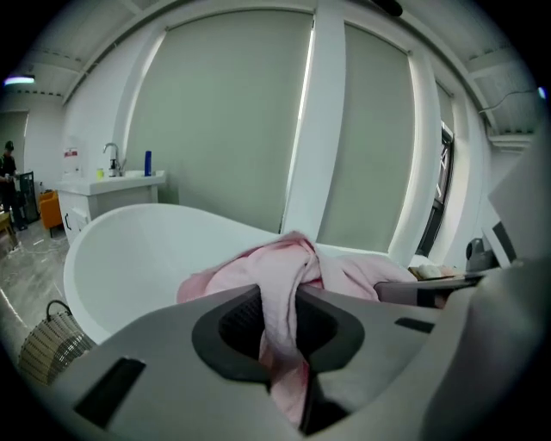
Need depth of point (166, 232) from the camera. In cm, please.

57.1 cm.

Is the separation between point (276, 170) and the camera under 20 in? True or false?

False.

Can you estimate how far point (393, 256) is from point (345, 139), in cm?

106.6 cm.

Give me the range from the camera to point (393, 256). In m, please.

0.907 m.

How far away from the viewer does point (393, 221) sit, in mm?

881 mm.

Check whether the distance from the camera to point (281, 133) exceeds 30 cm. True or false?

True.

